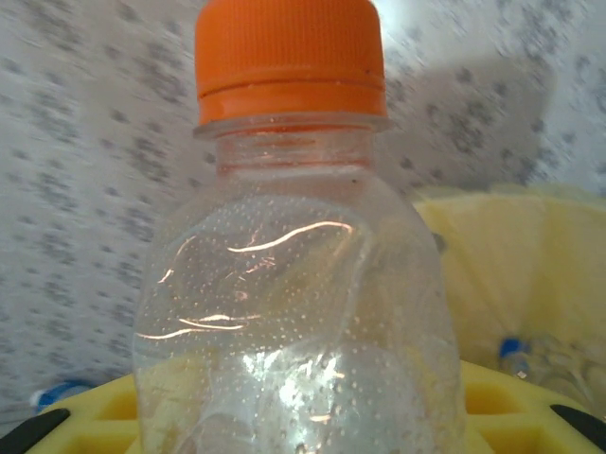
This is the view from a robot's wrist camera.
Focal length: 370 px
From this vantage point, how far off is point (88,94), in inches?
12.4

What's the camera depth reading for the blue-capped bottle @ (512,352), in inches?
11.9

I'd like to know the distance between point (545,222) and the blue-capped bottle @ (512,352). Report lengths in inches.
5.1

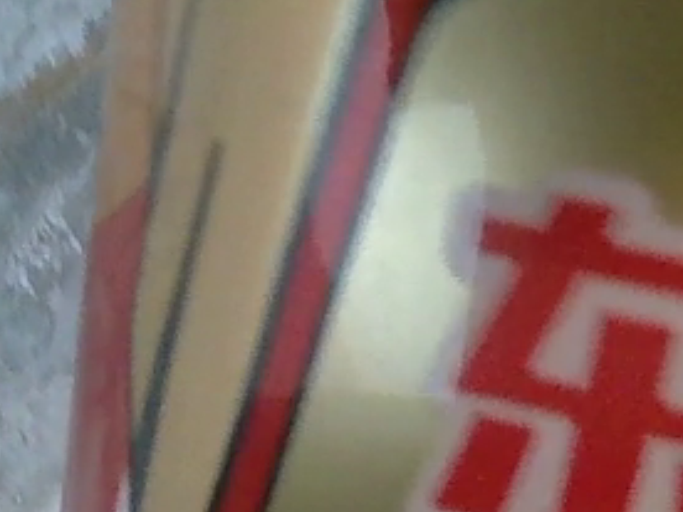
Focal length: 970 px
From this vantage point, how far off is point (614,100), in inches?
2.1

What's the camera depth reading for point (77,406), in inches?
5.0

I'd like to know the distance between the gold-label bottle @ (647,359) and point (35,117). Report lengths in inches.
3.4

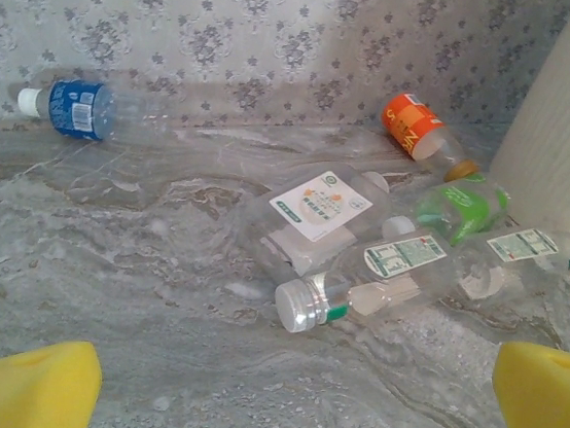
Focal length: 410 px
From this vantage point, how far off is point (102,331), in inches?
12.5

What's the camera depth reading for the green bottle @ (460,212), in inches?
15.8

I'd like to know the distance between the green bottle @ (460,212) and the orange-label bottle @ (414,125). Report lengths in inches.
6.6

